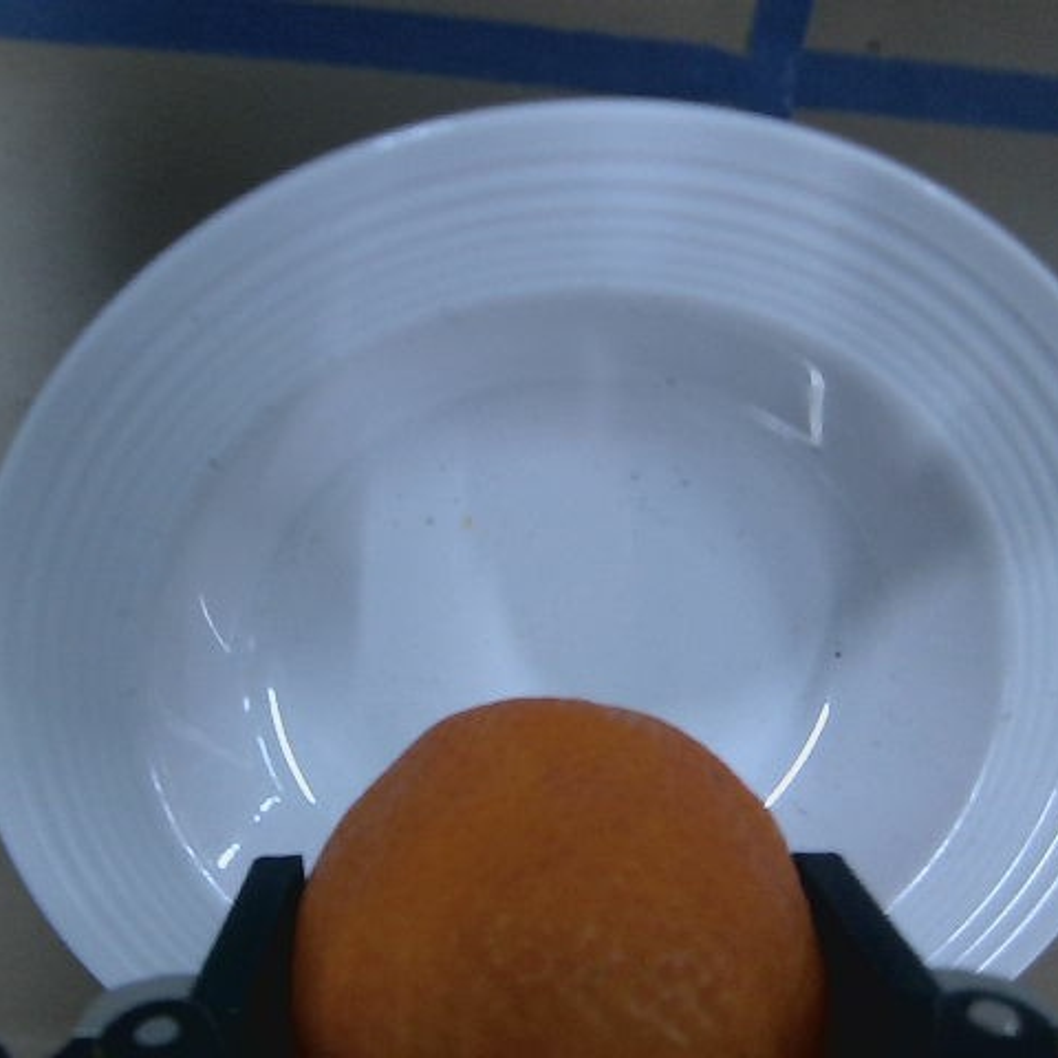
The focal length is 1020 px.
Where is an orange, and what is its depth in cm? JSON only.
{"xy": [558, 882], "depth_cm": 11.9}
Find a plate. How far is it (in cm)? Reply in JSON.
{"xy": [666, 408], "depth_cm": 18.7}
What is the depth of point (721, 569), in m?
0.206
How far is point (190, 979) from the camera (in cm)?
11.7
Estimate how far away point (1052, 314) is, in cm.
16.1
